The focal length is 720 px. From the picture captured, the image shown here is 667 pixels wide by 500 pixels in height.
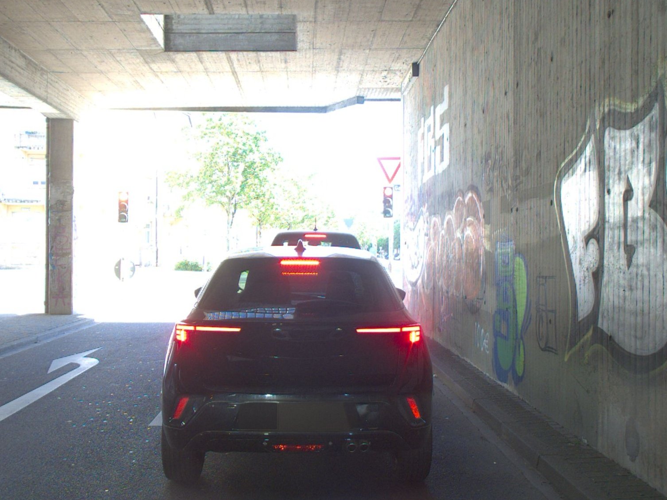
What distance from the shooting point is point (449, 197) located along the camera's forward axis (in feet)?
35.8

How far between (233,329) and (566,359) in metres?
3.13

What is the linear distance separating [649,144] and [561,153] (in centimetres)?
155

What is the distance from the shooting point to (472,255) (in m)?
9.46

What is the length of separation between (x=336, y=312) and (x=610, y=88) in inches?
104

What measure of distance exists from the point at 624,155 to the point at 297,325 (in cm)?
260

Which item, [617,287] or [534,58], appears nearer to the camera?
[617,287]

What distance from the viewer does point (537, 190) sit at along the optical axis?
22.5ft

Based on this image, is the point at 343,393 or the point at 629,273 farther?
the point at 629,273

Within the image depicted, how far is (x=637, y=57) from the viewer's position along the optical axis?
4789 mm

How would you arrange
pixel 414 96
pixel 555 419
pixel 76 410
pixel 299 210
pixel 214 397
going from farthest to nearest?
pixel 299 210, pixel 414 96, pixel 76 410, pixel 555 419, pixel 214 397

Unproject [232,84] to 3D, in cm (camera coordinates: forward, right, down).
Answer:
(1503, -211, -330)

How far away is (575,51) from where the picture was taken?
5901mm

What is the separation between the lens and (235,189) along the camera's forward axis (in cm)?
5708

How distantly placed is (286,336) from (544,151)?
3490mm

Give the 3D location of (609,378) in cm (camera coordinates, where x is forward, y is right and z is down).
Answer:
(523, 202, 89)

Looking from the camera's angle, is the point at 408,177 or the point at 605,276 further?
the point at 408,177

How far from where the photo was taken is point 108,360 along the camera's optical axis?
9.82m

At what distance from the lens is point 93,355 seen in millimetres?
10185

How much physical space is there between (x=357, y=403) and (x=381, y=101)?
1317cm

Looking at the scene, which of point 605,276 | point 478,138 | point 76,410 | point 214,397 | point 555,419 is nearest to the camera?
point 214,397

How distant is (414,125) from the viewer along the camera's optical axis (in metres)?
14.5

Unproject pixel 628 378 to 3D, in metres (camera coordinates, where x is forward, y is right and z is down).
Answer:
(4.92, 2.03, 0.84)
